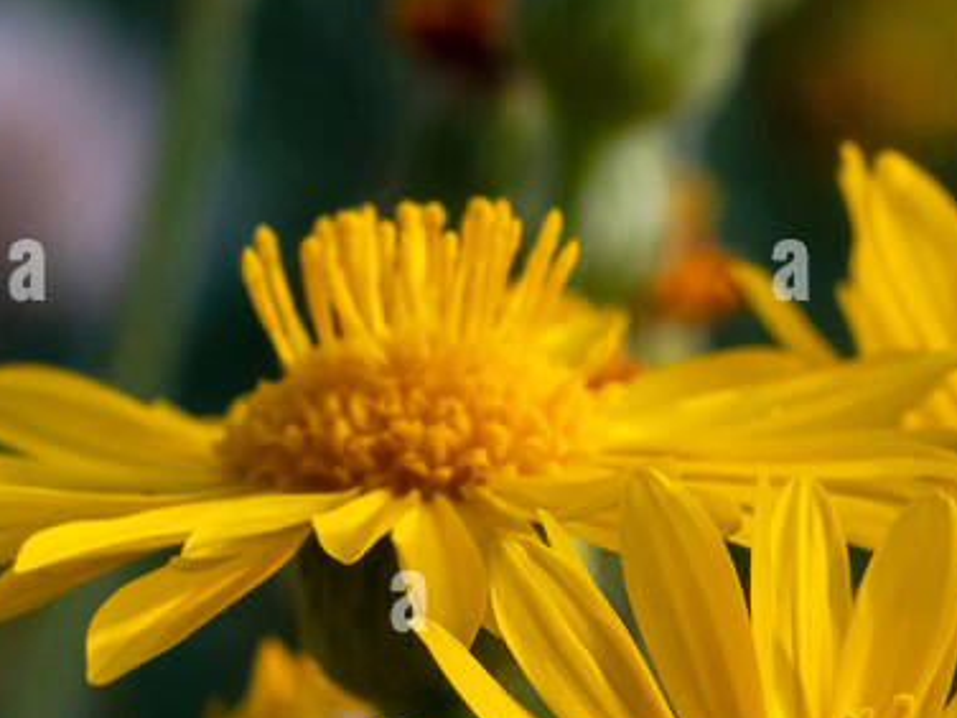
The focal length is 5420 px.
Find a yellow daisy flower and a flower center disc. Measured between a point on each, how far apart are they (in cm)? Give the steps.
Yellow daisy flower: pixel (355, 436), depth ~ 17.7 cm
Flower center disc: pixel (411, 418), depth ~ 17.6 cm
Difference across the image ~ 0.2 cm
Depth difference = 17.7 - 17.6 = 0.1 cm
Straight-line distance = sqrt(difference across the image**2 + depth difference**2) = sqrt(0.2**2 + 0.1**2) = 0.2 cm
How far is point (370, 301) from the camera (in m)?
0.18
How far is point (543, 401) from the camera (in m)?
0.18
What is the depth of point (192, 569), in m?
0.17
